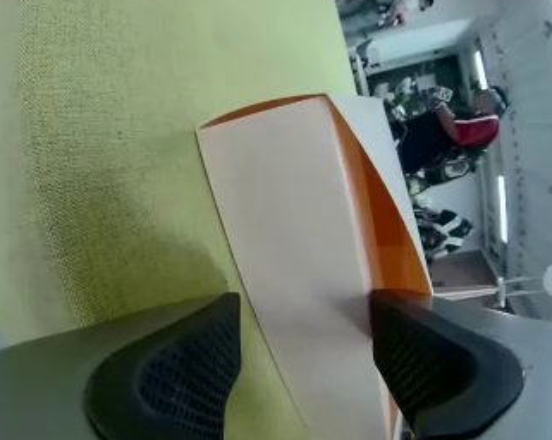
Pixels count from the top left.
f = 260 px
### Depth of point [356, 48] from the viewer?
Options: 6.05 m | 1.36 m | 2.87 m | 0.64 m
2.87 m

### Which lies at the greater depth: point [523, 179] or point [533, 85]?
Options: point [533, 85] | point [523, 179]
point [523, 179]

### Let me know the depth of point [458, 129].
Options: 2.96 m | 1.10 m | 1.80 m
1.10 m

